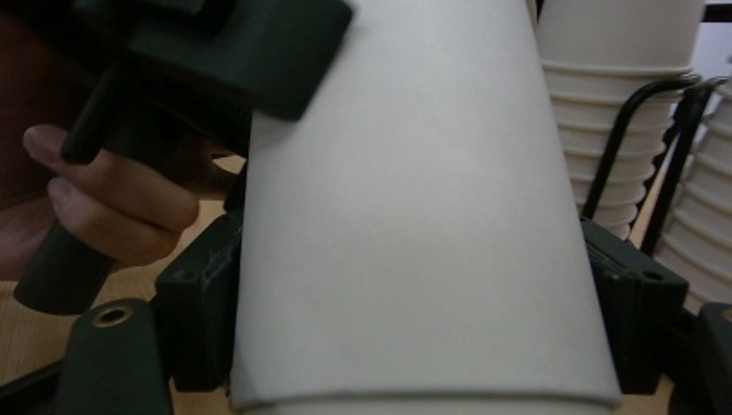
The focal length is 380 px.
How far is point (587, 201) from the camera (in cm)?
21.4
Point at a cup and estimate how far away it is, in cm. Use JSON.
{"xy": [415, 217], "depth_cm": 5.6}
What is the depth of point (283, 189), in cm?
6.5
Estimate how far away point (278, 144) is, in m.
0.07
